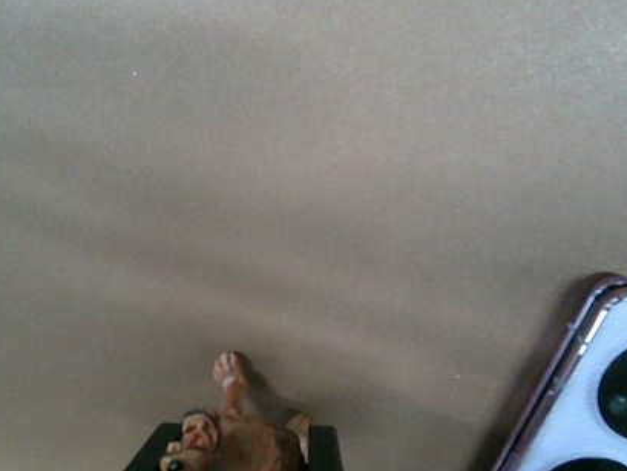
* **distance from camera to the spot at (492,235):** 0.161 m.
* **distance from camera to the spot at (564,457):** 0.163 m.
* **distance from camera to the spot at (247,63):** 0.152 m.
* **distance from camera to the spot at (525,178):** 0.156 m.
* **distance from camera to the spot at (393,57):** 0.150 m.
